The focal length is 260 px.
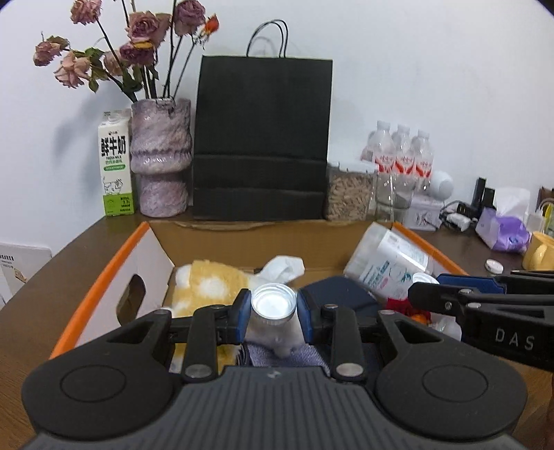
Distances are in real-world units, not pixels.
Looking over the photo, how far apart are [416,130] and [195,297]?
26.07 inches

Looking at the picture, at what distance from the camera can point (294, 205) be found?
0.503 metres

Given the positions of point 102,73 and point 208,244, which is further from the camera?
point 102,73

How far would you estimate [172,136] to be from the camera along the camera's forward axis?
1.442 ft

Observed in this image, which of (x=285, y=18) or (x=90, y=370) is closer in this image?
(x=90, y=370)

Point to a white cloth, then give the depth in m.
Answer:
[282,267], 0.267 m

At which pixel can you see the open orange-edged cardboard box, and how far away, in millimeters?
(104, 277), 171 millimeters

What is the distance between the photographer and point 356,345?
0.072 meters

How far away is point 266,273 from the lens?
0.877 ft

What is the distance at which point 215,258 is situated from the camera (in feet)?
1.046

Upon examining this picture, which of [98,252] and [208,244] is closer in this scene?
[208,244]

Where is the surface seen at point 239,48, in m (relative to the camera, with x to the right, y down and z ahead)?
(-0.081, -0.413, 0.473)

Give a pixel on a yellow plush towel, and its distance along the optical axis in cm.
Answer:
(208, 287), 17.1 cm

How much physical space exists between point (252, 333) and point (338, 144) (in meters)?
0.515

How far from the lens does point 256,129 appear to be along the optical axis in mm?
453

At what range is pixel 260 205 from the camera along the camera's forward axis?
0.499 metres

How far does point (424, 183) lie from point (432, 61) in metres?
0.354

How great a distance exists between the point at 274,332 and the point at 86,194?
67.5cm

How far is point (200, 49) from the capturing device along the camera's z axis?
18.27 inches

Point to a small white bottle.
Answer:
(273, 304)

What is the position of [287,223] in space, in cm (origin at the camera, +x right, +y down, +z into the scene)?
(1.6, -1.0, 31.5)

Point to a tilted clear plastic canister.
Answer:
(388, 263)
